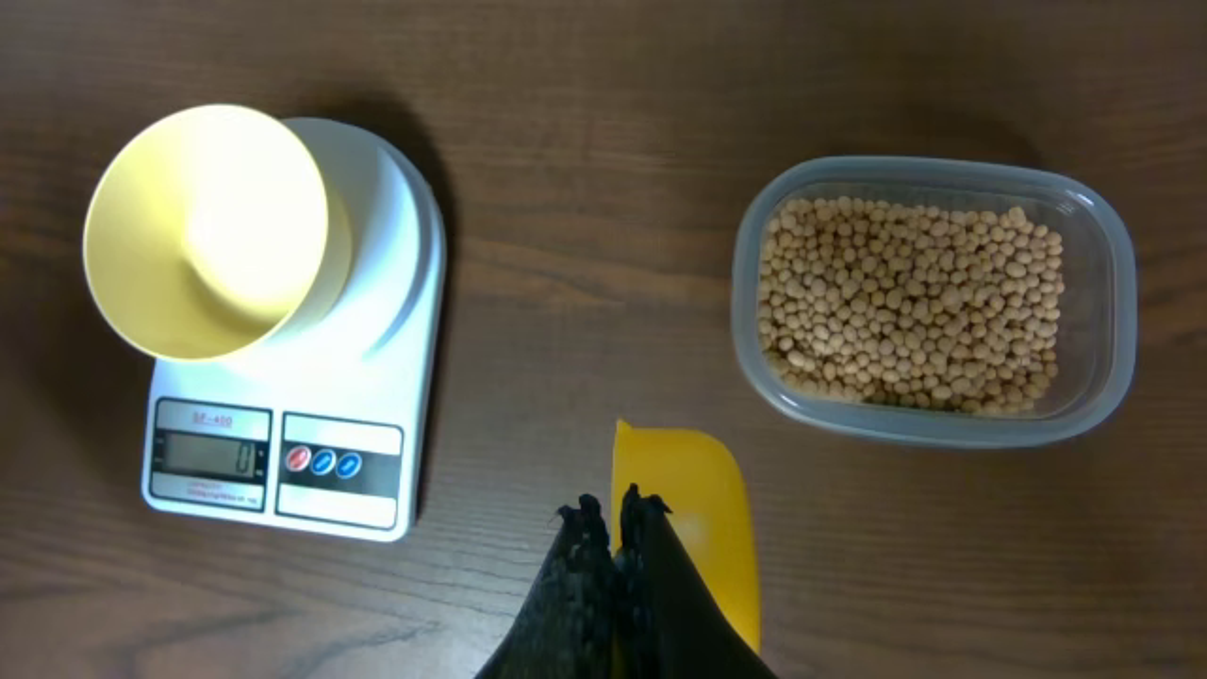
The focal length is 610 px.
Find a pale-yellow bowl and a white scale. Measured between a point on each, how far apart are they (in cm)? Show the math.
Pale-yellow bowl: at (215, 227), depth: about 31.9 cm
White scale: at (283, 446), depth: about 32.4 cm
Gap across the image: about 12.1 cm
Depth gap = 32.4 - 31.9 = 0.5 cm
Straight-line distance = sqrt(gap across the image^2 + depth gap^2) = sqrt(12.1^2 + 0.5^2) = 12.1 cm
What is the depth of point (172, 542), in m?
0.342
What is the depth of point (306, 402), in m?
0.323
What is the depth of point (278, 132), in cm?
27.6
